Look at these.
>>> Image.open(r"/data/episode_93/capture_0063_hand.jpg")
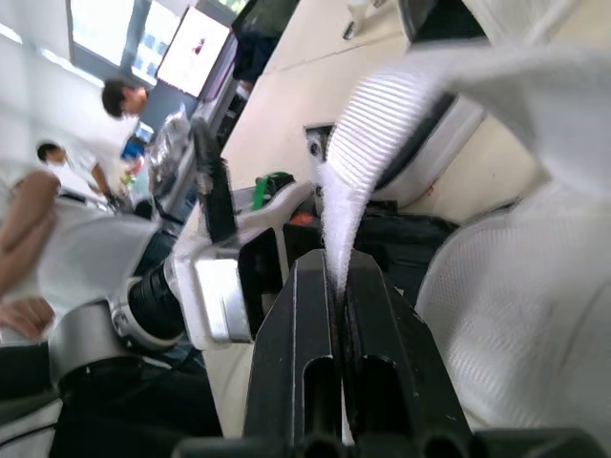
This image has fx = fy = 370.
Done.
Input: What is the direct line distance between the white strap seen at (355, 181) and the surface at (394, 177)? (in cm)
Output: roughly 15.8 centimeters
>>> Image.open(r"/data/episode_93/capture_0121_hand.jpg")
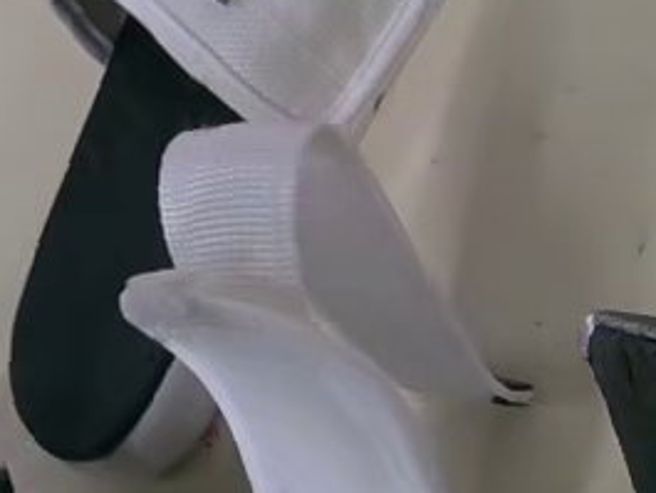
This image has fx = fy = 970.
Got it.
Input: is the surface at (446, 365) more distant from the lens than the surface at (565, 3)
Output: no
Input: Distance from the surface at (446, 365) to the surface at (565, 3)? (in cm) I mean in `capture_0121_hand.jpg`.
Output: roughly 9.0 centimeters
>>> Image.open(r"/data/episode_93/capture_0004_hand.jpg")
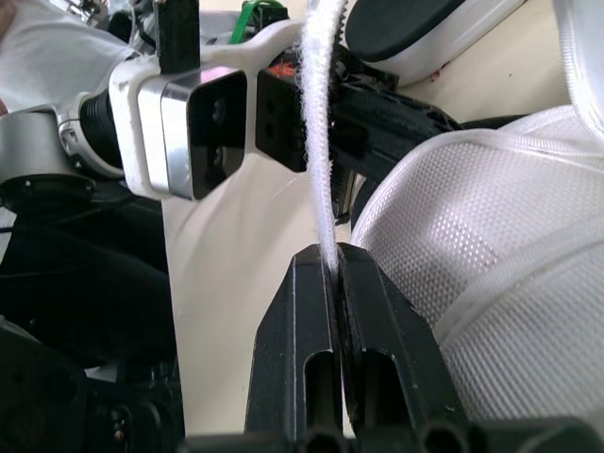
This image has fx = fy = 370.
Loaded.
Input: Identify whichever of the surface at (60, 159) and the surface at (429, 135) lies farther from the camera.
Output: the surface at (60, 159)
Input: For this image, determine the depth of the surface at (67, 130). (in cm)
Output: roughly 23.3 centimeters
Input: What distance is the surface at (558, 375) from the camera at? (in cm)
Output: roughly 6.7 centimeters
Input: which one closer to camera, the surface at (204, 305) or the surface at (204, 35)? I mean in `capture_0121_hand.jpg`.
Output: the surface at (204, 305)
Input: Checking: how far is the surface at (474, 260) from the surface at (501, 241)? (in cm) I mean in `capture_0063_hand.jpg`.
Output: roughly 1.0 centimeters
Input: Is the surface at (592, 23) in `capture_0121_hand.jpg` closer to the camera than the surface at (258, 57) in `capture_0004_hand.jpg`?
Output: no
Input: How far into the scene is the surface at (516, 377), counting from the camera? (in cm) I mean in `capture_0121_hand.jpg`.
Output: roughly 20.7 centimeters
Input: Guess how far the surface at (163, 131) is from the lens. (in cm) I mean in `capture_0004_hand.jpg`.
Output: roughly 11.6 centimeters
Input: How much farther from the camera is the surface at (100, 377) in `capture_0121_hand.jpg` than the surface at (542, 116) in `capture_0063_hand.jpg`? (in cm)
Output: 17.5 centimeters
